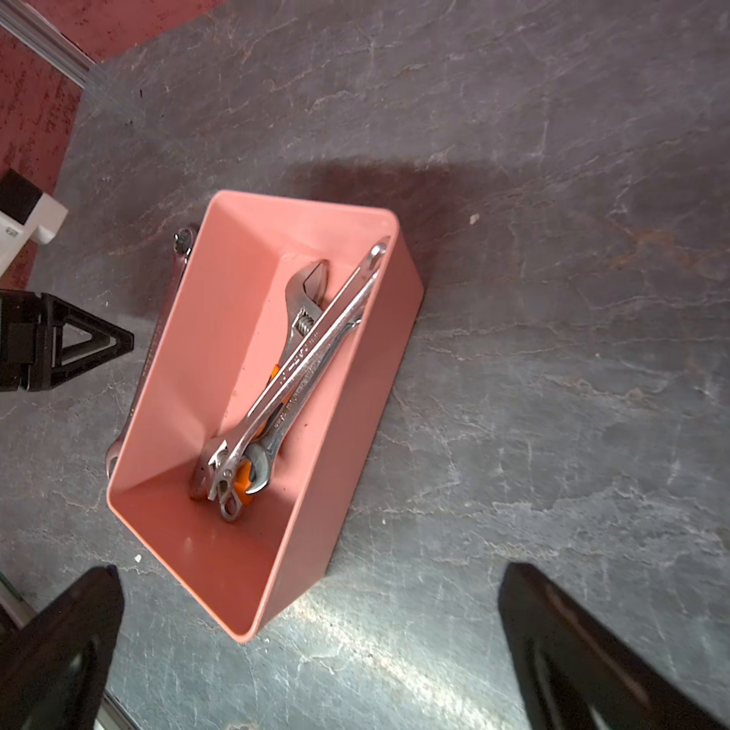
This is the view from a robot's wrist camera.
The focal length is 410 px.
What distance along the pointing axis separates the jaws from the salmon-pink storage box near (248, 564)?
13.4 cm
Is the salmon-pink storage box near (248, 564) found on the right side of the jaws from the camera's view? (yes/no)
No
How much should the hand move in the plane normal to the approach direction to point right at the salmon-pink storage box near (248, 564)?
Left by 4.1 cm; down by 16.0 cm
